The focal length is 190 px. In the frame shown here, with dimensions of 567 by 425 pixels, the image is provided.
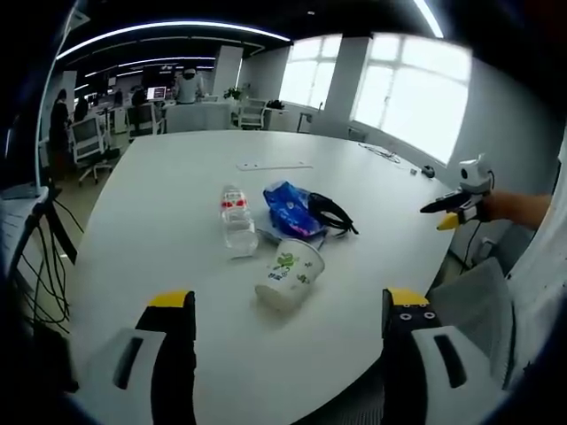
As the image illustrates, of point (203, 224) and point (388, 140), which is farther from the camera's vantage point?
point (388, 140)

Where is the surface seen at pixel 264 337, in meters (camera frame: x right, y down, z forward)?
(-0.029, 0.155, 0.187)

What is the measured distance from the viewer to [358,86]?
2380mm

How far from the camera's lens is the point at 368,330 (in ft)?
0.693

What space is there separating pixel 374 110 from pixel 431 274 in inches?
110.52

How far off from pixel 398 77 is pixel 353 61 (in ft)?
2.898

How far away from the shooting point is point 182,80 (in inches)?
69.40

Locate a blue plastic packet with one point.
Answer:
[290,209]

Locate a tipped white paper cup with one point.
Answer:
[290,273]

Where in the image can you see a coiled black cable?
(330,212)

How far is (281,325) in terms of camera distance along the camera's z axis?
0.676 feet

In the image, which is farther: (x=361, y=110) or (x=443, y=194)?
(x=361, y=110)

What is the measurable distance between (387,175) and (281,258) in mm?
913

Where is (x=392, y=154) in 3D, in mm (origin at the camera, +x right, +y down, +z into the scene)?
(978, -529, 1512)

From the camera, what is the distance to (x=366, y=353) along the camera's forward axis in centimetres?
17.9

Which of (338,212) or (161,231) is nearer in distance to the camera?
(161,231)

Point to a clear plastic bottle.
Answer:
(237,220)

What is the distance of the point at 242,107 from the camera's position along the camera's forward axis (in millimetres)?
2877

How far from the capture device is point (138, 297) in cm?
17.4

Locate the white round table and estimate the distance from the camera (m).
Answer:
[178, 231], 0.297 m

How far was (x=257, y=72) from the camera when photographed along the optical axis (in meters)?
4.794

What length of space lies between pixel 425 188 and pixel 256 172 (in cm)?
107.1
